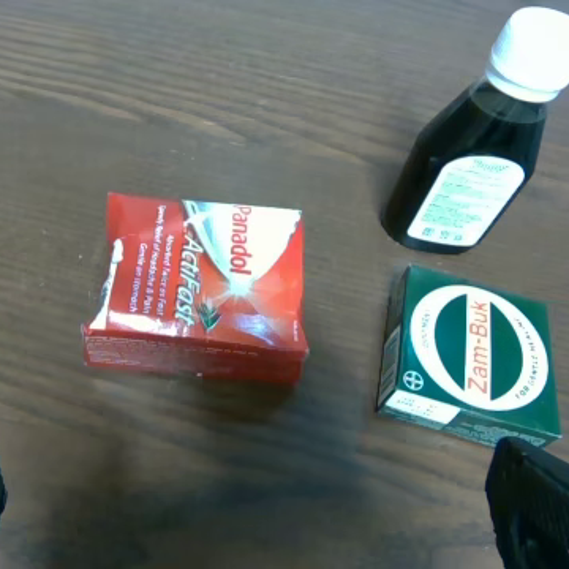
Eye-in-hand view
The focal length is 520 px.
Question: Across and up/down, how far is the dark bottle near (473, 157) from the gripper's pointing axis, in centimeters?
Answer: 9.9 cm to the right, 2.7 cm up

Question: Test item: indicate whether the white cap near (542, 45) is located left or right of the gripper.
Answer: Right

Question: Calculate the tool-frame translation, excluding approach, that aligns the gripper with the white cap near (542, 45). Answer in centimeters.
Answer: 10.9 cm to the right, 7.0 cm up

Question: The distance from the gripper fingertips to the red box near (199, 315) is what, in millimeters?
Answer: 100 mm

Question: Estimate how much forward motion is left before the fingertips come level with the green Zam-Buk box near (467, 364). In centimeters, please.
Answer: 9.4 cm

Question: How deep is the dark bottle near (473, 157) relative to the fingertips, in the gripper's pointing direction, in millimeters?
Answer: 141 mm

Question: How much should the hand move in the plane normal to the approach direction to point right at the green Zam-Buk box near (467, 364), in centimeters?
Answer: 9.1 cm to the right, 4.2 cm down

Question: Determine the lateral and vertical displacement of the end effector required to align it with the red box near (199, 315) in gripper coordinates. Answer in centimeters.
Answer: 1.2 cm to the left, 2.2 cm down

